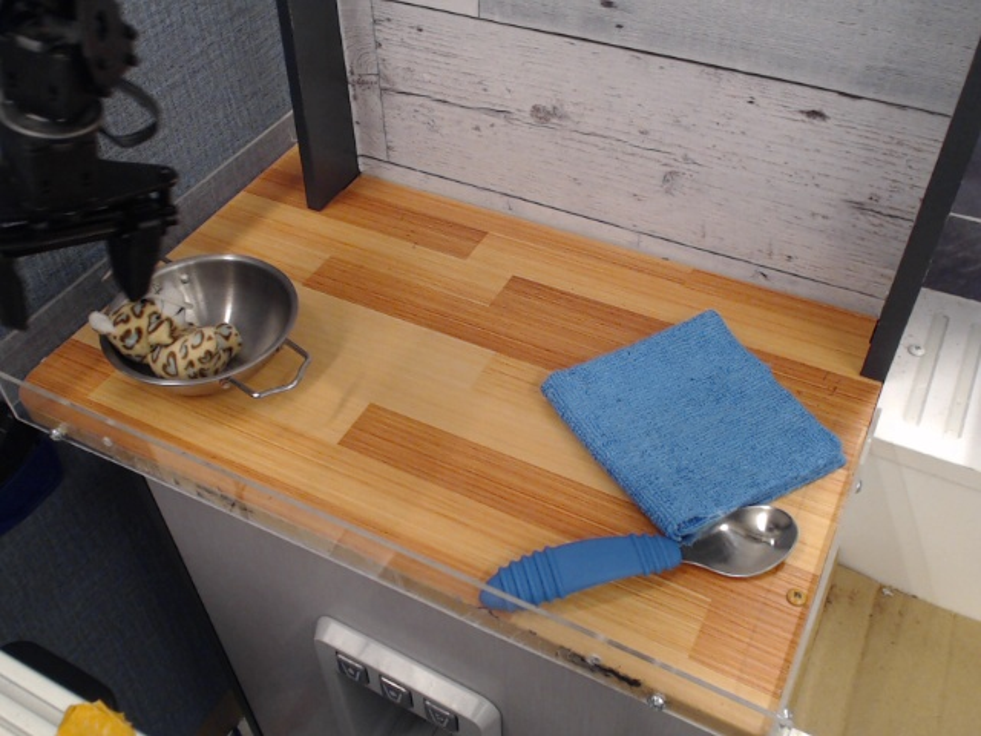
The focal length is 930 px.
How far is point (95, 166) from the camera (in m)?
0.39
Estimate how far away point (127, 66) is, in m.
0.38
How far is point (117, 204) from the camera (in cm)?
43.4
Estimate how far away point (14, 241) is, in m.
0.40
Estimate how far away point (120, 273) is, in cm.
46.2
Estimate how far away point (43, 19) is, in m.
0.35
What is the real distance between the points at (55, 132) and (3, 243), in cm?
6.8
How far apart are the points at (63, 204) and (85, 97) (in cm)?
5.1
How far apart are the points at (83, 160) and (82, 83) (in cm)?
3.6
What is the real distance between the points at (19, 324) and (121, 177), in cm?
8.3
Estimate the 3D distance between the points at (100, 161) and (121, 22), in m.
0.08
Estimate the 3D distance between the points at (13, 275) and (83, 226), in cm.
3.7
